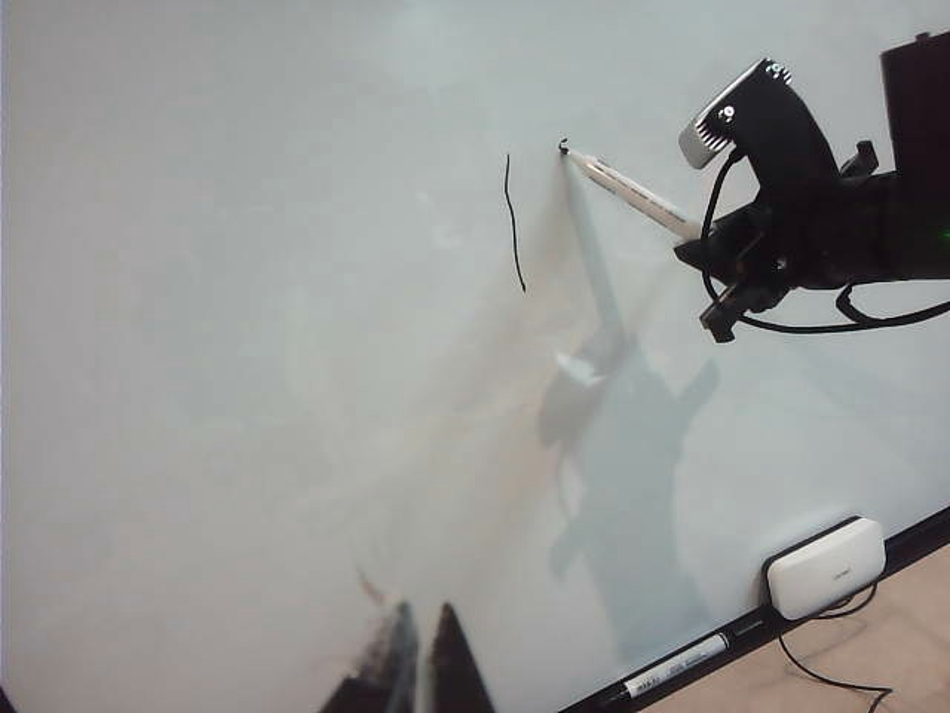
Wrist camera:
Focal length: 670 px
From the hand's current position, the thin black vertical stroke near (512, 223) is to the right.
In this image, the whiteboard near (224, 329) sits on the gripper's left.
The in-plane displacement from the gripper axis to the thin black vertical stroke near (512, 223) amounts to 1 in to the right and 3 in down.
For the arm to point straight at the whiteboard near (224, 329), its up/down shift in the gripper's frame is 5 in down.
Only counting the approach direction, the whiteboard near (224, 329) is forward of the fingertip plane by 14 in.
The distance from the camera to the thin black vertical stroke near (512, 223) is 20 in.
